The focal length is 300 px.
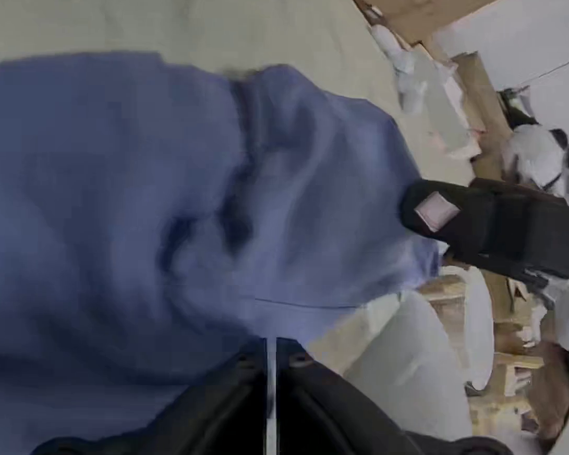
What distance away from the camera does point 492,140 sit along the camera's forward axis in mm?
1228

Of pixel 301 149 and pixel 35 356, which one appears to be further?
pixel 301 149

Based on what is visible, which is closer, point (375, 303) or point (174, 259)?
point (174, 259)

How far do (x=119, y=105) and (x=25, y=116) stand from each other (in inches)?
1.59

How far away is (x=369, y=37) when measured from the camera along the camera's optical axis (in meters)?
0.468

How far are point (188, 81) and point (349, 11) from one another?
477mm

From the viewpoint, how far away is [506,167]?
3.935 feet

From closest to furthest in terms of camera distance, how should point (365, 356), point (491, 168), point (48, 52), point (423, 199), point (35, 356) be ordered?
point (35, 356) → point (48, 52) → point (423, 199) → point (365, 356) → point (491, 168)

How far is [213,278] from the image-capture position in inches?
4.68

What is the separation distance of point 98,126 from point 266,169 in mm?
80

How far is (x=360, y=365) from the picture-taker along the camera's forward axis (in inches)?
8.22

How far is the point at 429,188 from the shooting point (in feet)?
0.550

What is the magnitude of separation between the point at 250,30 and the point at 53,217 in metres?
0.207

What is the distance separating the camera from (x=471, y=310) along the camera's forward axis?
594mm

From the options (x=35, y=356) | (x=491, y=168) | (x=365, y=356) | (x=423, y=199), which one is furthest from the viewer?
(x=491, y=168)

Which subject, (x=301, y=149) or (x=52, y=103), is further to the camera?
(x=301, y=149)

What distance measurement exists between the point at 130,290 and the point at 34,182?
0.179 feet

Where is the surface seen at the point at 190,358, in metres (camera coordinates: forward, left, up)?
(0.110, 0.038, -0.054)

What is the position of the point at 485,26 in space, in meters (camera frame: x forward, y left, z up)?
(1.432, -1.411, 1.371)

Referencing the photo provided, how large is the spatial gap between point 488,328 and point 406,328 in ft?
2.253

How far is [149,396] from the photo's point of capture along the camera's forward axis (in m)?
0.097

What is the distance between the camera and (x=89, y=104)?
9.7cm

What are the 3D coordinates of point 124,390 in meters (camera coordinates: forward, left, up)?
(0.092, 0.060, -0.063)
